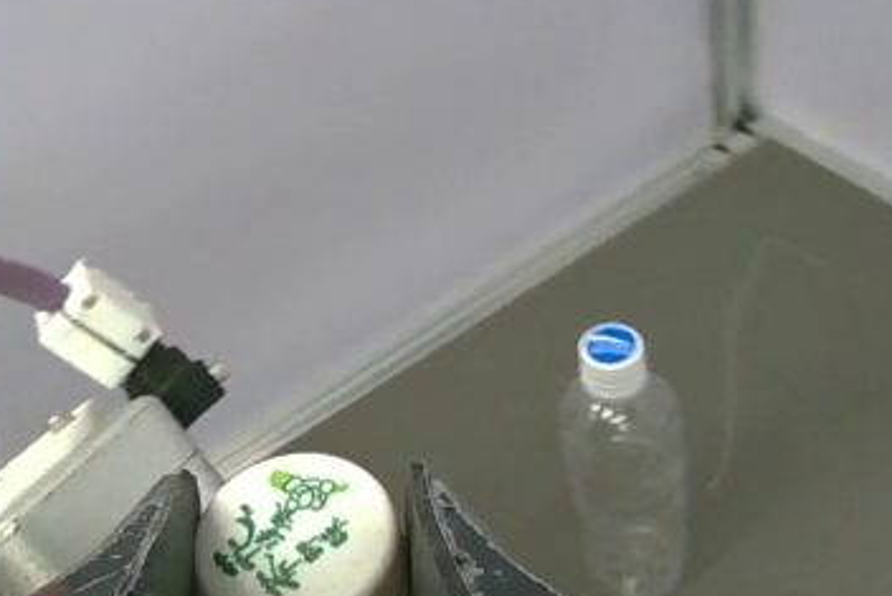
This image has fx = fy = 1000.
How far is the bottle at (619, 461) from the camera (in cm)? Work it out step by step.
Real size ≈ 6.3 cm
Opposite edges: (565, 465), (684, 457)
Size in the image = √((684 - 565)² + (465 - 457)²) = 119 px
Depth = focal length · real size / size in the image = 1000 · 6.3 / 119 = 52.9 cm
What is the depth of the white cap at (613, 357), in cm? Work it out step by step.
Real size ≈ 3.7 cm
Opposite edges: (613, 323), (613, 399)
Size in the image = 399 - 323 = 76 px
Depth = focal length · real size / size in the image = 1000 · 3.7 / 76 = 48.7 cm
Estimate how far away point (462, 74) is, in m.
0.759
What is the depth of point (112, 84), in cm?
63.7
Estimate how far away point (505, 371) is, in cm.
77.0
